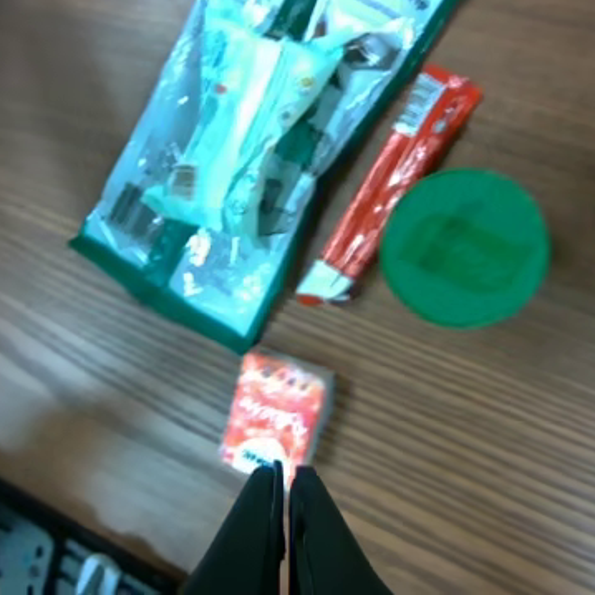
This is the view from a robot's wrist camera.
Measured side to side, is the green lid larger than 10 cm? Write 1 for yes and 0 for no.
0
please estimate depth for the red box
31.7 cm
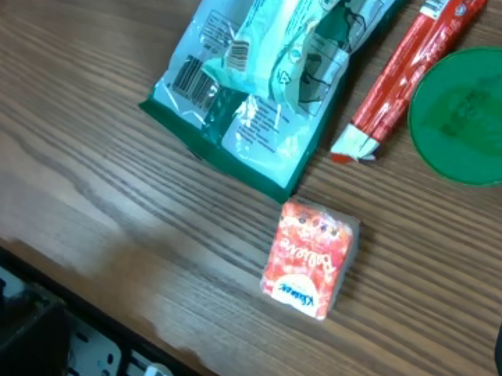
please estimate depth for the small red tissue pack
31.6 cm
